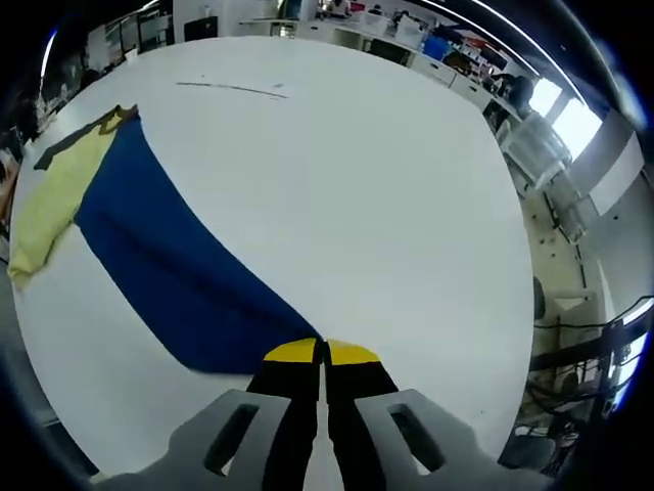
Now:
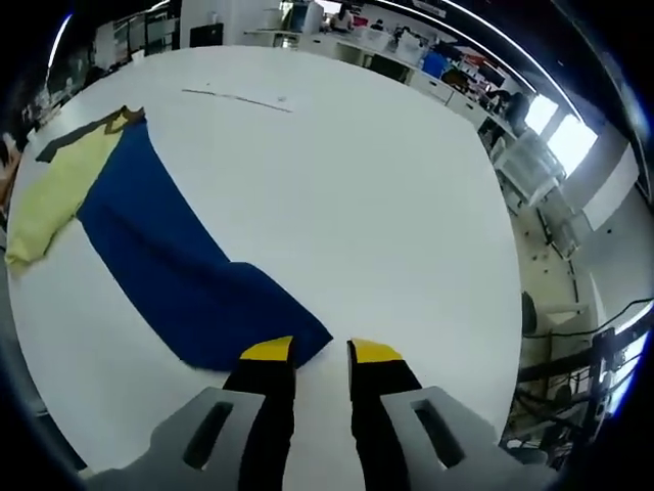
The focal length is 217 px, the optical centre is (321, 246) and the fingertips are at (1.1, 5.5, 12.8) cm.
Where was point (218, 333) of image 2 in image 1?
[221, 335]
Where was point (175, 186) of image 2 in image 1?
[171, 183]
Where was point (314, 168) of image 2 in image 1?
[313, 154]
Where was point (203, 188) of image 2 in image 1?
[199, 183]
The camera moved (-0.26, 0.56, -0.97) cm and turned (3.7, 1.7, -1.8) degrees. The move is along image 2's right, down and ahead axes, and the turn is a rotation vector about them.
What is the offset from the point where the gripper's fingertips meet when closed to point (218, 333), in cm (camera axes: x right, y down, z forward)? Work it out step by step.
Same point in image 1: (221, 335)
Lens distortion: large, but it mostly cancels out here
Corrected for the turn = (221, 335) rotated by (-3.7, -1.7, 1.8) degrees = (207, 350)
Disparity in y = 350 - 333 = 17 px
Pixels from centre = 350 - 246 = 104 px
Depth = (focal length · move down - pixels from centre · move ahead) / disparity = (217 · 0.56 - 104 · (-0.97)) / 17 = (121.52 - (-100.88)) / 17 = 222.4 / 17 = 13.1 cm
Right of the camera ≈ -7.2 cm
Down from the camera ≈ 6.1 cm
Offset = (right, down, depth) - fingertips = (-7.2, 6.1, 13.1) - (1.1, 5.5, 12.8) = (-8.3, 0.6, 0.3) cm
Between the fingers? no
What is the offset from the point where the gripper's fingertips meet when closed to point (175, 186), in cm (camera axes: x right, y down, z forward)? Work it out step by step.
Same point in image 1: (171, 183)
Lens distortion: too large to triangulate
Estimated depth ≈ 18.6 cm
Right of the camera ≈ -15.6 cm
Down from the camera ≈ -6.4 cm
Offset = (right, down, depth) - fingertips = (-15.6, -6.4, 18.6) - (1.1, 5.5, 12.8) = (-16.7, -11.9, 5.8) cm
Between the fingers? no
